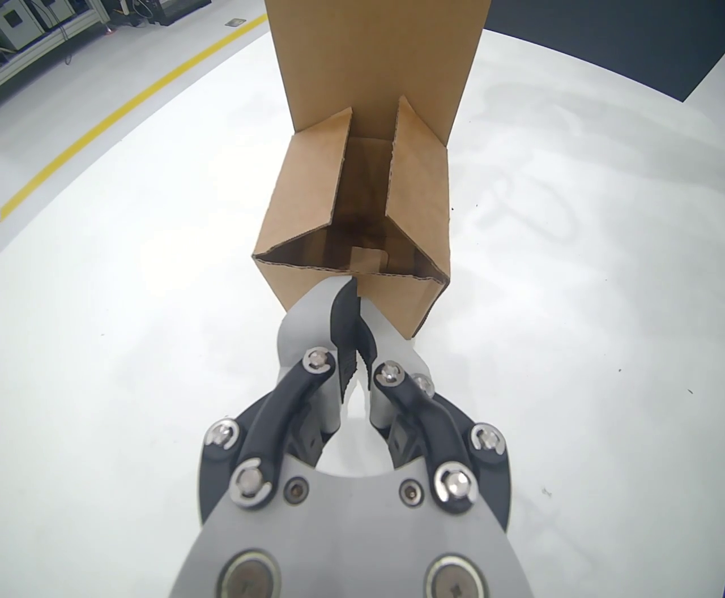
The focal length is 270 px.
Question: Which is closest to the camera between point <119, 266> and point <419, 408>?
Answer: point <419, 408>

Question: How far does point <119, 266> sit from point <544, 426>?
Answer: 32.2 cm

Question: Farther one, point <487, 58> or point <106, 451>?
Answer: point <487, 58>

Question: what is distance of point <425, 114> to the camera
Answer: 12.4 cm

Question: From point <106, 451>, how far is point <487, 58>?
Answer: 53.5 cm

